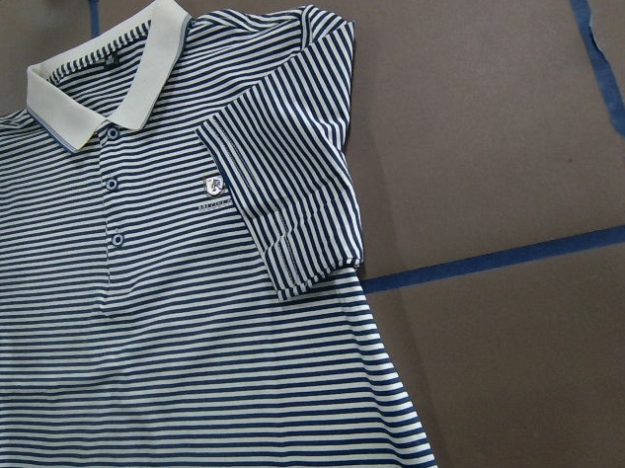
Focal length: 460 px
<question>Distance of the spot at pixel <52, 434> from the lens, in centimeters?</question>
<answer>Roughly 37.8 cm.</answer>
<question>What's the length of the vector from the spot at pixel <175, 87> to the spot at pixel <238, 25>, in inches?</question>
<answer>It's about 3.0 in.</answer>
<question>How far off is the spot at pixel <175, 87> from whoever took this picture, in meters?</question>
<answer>Roughly 0.402 m.</answer>
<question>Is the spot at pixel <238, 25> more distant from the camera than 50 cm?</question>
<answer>No</answer>
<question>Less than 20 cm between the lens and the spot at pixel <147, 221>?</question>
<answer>No</answer>
